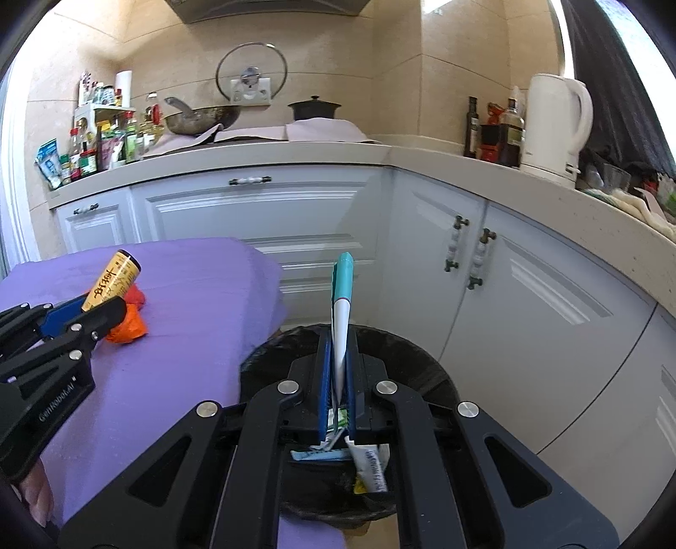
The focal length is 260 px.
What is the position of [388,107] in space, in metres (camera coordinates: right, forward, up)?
(0.207, 0.927, 0.694)

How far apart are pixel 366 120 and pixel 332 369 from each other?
1.312m

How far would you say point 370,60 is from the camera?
0.972 meters

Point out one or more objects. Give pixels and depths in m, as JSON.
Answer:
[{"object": "black-lined trash bin", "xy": [423, 372], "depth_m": 0.306}, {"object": "white tube", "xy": [372, 469], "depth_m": 0.252}, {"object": "teal cap", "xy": [343, 278], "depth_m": 0.127}]

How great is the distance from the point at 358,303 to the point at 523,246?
676mm

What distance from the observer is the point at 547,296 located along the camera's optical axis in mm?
286

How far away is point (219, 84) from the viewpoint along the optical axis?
33.35 inches

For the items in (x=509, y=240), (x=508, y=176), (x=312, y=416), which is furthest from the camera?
(x=509, y=240)

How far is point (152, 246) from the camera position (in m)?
0.410

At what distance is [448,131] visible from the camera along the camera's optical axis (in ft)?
2.486

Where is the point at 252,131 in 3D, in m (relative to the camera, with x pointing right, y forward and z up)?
(-0.252, 0.655, 0.412)

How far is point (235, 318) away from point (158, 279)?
0.170 m

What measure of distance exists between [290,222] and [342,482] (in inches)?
26.08

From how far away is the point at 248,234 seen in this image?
0.734m

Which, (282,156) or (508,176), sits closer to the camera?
(508,176)

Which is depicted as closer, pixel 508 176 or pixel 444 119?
pixel 508 176

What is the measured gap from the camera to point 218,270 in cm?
34.9

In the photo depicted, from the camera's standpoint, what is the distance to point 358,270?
2.890ft
